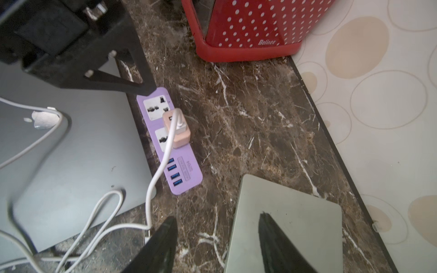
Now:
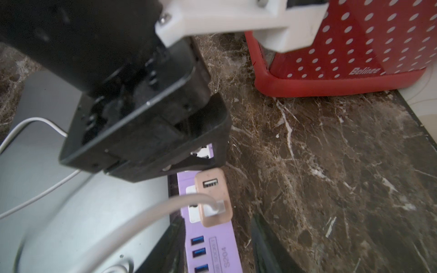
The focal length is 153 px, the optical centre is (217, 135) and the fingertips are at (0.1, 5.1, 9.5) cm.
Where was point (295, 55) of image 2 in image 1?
[222, 29]
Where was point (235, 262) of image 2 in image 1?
[196, 167]
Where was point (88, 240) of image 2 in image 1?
[80, 183]
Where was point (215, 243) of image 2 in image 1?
[181, 159]
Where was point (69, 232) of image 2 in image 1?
[57, 181]
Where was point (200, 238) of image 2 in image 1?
[171, 159]
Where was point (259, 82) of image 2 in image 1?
[199, 50]
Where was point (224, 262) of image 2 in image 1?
[189, 169]
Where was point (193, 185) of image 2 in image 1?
[162, 128]
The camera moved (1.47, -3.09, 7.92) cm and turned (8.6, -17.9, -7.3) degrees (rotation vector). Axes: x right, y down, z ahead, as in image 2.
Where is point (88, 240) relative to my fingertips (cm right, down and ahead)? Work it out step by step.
Match in image 1: (80, 183)
Lens distortion: small
Without the rotation = (80, 183) rotated by (-8.6, 17.9, 7.3) degrees = (140, 185)
Shift in y = 185 − 240 = -55 px
Pixels from centre = 185 − 135 = 50 px
Depth = (focal length × move down − pixels from centre × move ahead) / shift = (153 × (-3.09) − 50 × 7.92) / (-55) = (-472.77 − 396) / (-55) = -868.77 / (-55) = 15.8 cm
Right of the camera ≈ -13.3 cm
Down from the camera ≈ 10.2 cm
From the fingertips = (right, down, depth) − fingertips = (-13.3, 10.2, 15.8) − (0.1, 5.1, 9.5) = (-13.4, 5.1, 6.3) cm
Between the fingers? no
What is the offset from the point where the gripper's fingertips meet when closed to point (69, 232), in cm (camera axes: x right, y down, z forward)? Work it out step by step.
Match in image 1: (57, 181)
Lens distortion: small
Without the rotation = (57, 181) rotated by (-8.6, 17.9, 7.3) degrees = (126, 179)
Shift in x = 126 − 69 = 57 px
Pixels from centre = 126 − 217 = -91 px
Depth = (focal length × move right − pixels from centre × move ahead) / shift = (153 × 1.47 − (-91) × 7.92) / 57 = (224.91 − (-720.72)) / 57 = 945.63 / 57 = 16.6 cm
Right of the camera ≈ -16.1 cm
Down from the camera ≈ 9.9 cm
From the fingertips = (right, down, depth) − fingertips = (-16.1, 9.9, 16.6) − (0.1, 5.1, 9.5) = (-16.2, 4.8, 7.1) cm
Between the fingers? no
